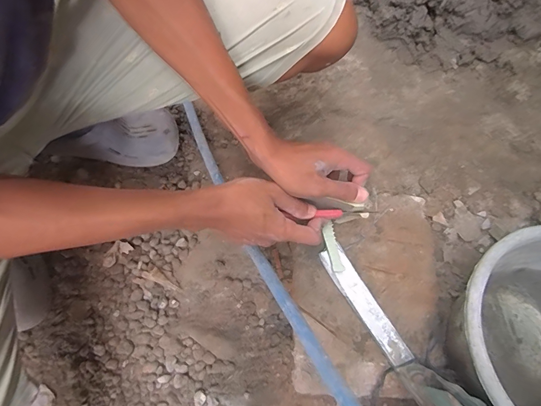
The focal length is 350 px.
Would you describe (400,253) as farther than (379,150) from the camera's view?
No

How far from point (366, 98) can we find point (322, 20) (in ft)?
1.04

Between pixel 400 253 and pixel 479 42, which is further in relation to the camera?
pixel 479 42

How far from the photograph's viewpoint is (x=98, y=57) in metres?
0.39

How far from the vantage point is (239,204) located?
389mm

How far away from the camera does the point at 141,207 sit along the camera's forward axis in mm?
347

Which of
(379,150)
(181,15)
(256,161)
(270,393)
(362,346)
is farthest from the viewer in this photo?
(379,150)

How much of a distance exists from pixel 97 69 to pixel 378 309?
0.45m

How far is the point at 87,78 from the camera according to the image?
40.0 cm

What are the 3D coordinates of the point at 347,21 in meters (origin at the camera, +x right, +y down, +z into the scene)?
(0.089, -0.209, 0.409)

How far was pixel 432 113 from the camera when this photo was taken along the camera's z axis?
0.67 meters

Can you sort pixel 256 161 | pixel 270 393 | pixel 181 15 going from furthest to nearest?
pixel 270 393
pixel 256 161
pixel 181 15

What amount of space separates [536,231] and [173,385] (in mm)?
533

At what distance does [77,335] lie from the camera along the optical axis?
56.3cm

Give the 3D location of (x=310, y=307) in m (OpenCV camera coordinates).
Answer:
(0.055, 0.143, 0.486)

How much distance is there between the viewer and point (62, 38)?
0.38 metres

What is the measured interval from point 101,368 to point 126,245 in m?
0.19

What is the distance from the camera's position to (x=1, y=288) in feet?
1.24

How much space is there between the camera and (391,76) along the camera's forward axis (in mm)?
706

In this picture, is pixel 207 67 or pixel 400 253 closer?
pixel 207 67

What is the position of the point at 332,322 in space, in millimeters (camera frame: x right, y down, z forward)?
(85, 162, 481)

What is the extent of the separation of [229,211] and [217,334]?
9.94 inches

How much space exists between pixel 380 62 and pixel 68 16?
55.9 cm
